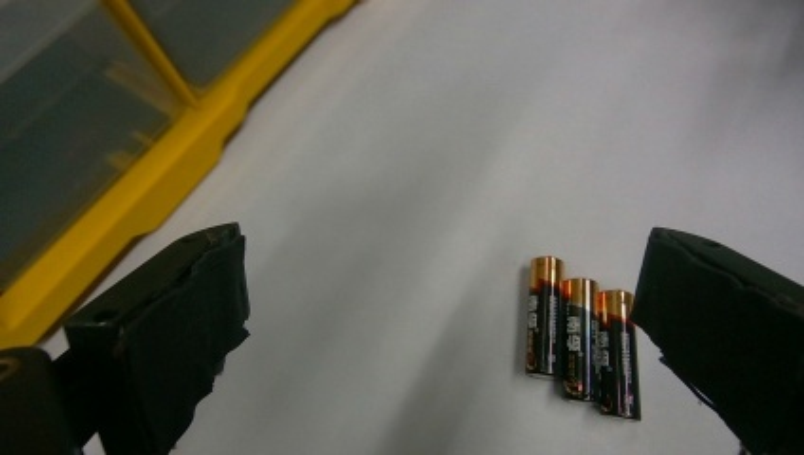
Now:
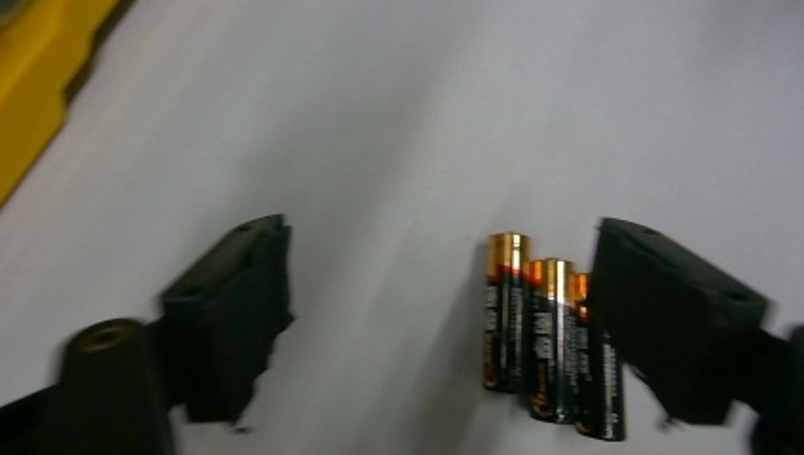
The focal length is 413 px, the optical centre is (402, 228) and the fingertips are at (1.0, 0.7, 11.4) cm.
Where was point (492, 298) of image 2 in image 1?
[533, 304]
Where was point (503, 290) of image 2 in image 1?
[542, 298]
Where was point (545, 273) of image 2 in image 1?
[574, 289]
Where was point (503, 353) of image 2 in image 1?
[542, 346]
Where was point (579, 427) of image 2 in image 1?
[601, 407]
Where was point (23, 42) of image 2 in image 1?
[210, 107]
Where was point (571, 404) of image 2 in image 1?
[596, 388]
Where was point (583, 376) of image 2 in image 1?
[605, 368]
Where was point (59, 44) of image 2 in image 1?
[232, 107]
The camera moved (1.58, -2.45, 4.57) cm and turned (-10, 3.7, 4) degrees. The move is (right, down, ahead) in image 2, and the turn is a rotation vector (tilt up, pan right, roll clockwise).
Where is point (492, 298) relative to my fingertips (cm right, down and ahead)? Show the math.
In image 1: (533, 304)
Lens distortion: small
Corrected for the turn = (533, 304) rotated by (10, -3.7, -4) degrees = (505, 222)
Parallax in y = 222 - 298 = -76 px
Pixels from centre = 222 - 228 = -6 px
Depth = (focal length * move down - pixels from centre * move ahead) / parallax = (413 * (-2.45) - (-6) * 4.57) / (-76) = (-1011.85 - (-27.42)) / (-76) = -984.43 / (-76) = 13.0 cm
Right of the camera = (x - centre x) * depth / focal length = (492 - 402) * 13.0 / 413 = 2.8 cm
Down from the camera = (y - centre y) * depth / focal length = (298 - 228) * 13.0 / 413 = 2.2 cm
Offset = (right, down, depth) - fingertips = (2.8, 2.2, 13.0) - (1.0, 0.7, 11.4) = (1.8, 1.5, 1.6) cm
Would closing now pinch that exact spot? no
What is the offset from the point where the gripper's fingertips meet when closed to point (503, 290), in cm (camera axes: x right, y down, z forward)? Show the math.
In image 1: (542, 298)
Lens distortion: small
Corrected for the turn = (542, 298) rotated by (10, -3.7, -4) degrees = (513, 216)
Parallax in y = 216 - 290 = -74 px
Pixels from centre = 216 - 228 = -12 px
Depth = (focal length * move down - pixels from centre * move ahead) / parallax = (413 * (-2.45) - (-12) * 4.57) / (-74) = (-1011.85 - (-54.84)) / (-74) = -957.01 / (-74) = 12.9 cm
Right of the camera = (x - centre x) * depth / focal length = (503 - 402) * 12.9 / 413 = 3.2 cm
Down from the camera = (y - centre y) * depth / focal length = (290 - 228) * 12.9 / 413 = 1.9 cm
Offset = (right, down, depth) - fingertips = (3.2, 1.9, 12.9) - (1.0, 0.7, 11.4) = (2.2, 1.2, 1.5) cm
Would closing now pinch that exact spot? maybe
